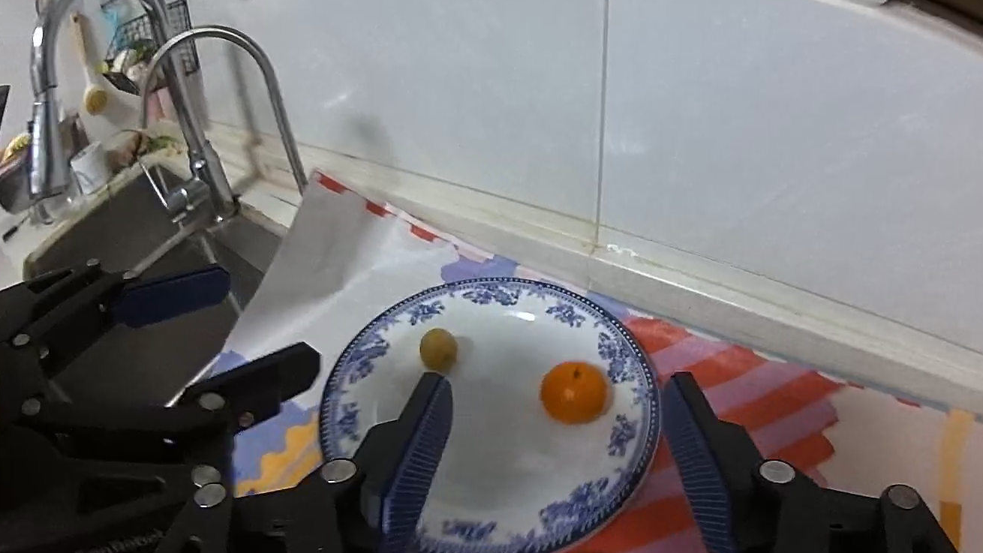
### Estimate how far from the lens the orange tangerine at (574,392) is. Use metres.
0.262 metres

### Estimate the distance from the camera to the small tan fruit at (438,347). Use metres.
0.297 metres

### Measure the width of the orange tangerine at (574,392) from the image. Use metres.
0.042 metres

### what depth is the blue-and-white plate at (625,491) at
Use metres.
0.229 metres

